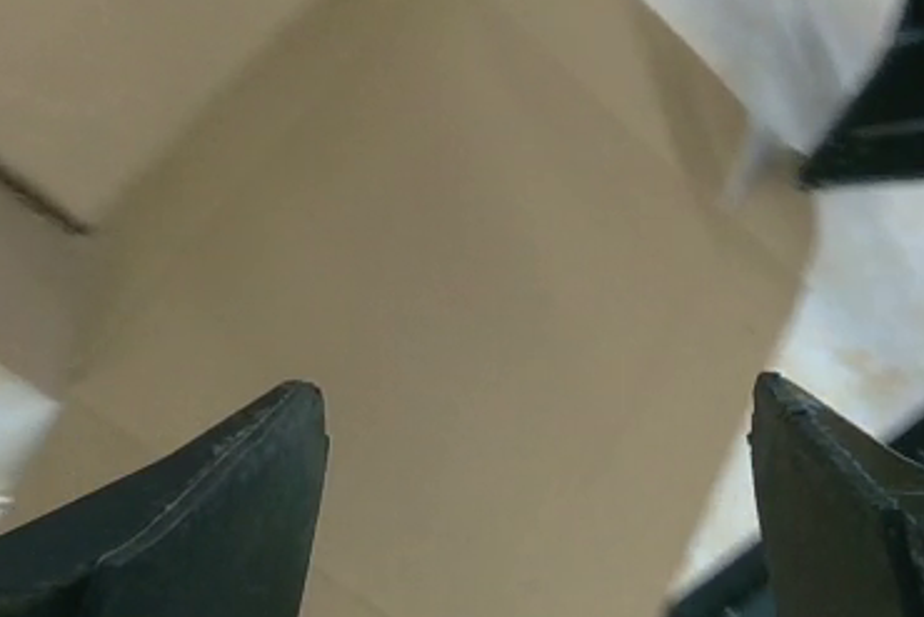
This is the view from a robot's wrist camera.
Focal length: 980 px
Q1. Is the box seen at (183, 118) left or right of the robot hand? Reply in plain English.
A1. Compared with the jaws, the box seen at (183, 118) is off to the left.

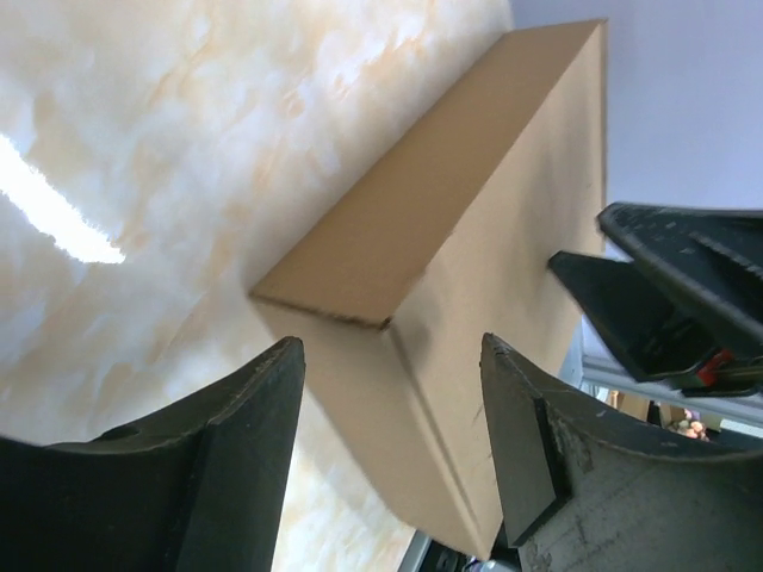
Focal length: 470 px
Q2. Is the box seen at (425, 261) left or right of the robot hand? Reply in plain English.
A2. Compared with the jaws, the box seen at (425, 261) is off to the right.

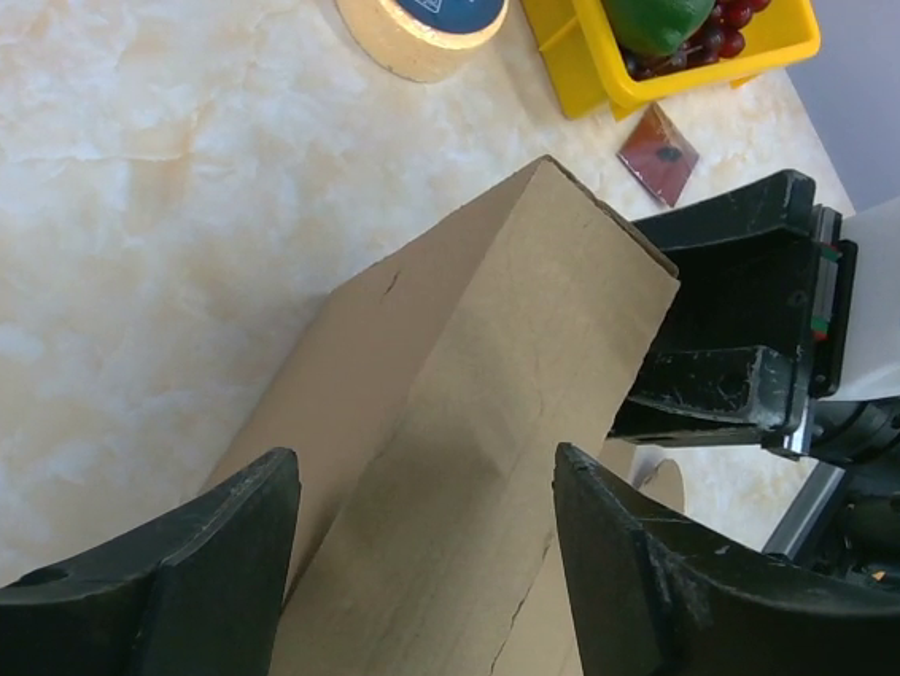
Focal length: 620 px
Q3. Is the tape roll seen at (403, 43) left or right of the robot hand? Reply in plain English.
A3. Compared with the jaws, the tape roll seen at (403, 43) is off to the left.

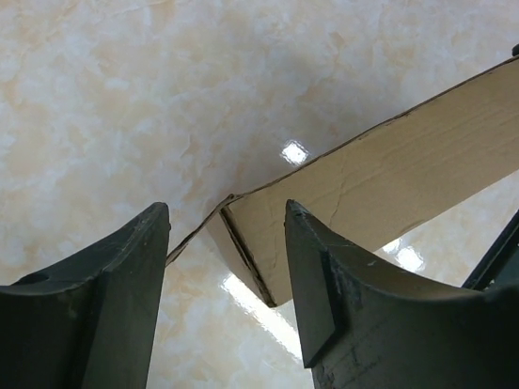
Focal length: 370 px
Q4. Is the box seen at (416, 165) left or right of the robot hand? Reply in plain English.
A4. Compared with the jaws, the box seen at (416, 165) is off to the right.

